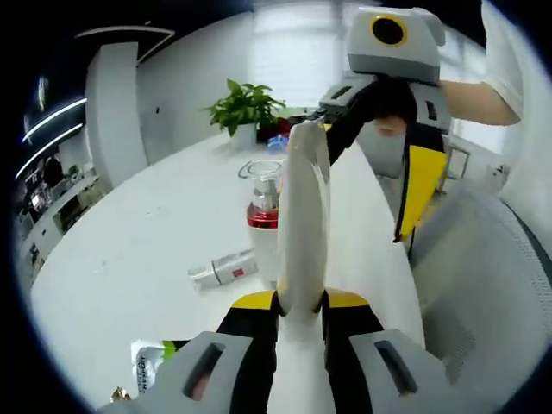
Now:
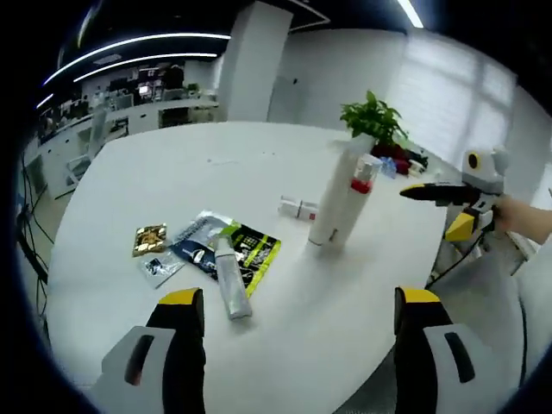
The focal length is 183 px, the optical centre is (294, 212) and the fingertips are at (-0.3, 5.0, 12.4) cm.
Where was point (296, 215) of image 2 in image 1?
[218, 283]
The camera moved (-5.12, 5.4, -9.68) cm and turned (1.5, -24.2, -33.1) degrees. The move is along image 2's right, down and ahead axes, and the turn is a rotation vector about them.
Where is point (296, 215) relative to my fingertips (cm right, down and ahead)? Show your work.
Match in image 1: (218, 283)
Lens distortion: noticeable, but triangulation still works here
Corrected for the turn = (218, 283) rotated by (-1.5, 24.2, 33.1) degrees = (271, 253)
Disparity in y = 253 − 215 = 38 px
Pixels from centre = 253 − 212 = 41 px
Depth = (focal length × move down − pixels from centre × move ahead) ÷ disparity = (183 × 5.4 − 41 × (-9.68)) ÷ 38 = (988.2 − (-396.88)) ÷ 38 = 1385.08 ÷ 38 = 36.4 cm
Right of the camera = (x − centre x) × depth ÷ focal length = (296 − 294) × 36.4 ÷ 183 = 0.4 cm
Down from the camera = (y − centre y) × depth ÷ focal length = (215 − 212) × 36.4 ÷ 183 = 0.6 cm
From the fingertips = (right, down, depth) − fingertips = (0.4, 0.6, 36.4) − (-0.3, 5.0, 12.4) = (0.7, -4.4, 24.0) cm
Between the fingers? no
